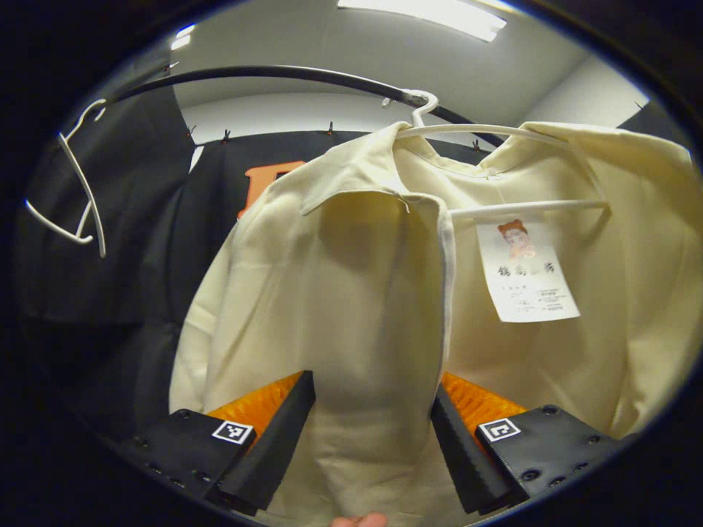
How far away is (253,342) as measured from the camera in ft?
0.462

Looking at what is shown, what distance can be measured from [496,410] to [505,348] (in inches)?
2.57

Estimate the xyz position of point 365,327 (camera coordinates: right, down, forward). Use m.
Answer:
(0.007, 0.042, 0.129)

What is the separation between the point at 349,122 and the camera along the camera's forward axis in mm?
1409

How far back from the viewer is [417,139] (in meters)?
0.163

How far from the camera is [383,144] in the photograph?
0.144 metres

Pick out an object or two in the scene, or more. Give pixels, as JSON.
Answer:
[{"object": "white hanger", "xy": [475, 128]}]

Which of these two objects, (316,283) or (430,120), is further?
(430,120)

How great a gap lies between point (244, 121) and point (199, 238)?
45.29 inches

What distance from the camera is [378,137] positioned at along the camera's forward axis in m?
0.149

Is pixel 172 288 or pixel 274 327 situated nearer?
pixel 274 327

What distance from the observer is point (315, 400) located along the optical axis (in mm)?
120

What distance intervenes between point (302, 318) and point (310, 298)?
0.015 m

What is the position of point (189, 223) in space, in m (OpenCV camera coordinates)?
(-0.698, -0.193, 0.817)

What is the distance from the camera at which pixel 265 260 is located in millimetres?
166

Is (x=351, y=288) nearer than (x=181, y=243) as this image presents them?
Yes

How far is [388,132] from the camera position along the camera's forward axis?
0.150 meters

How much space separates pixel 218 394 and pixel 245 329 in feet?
0.204
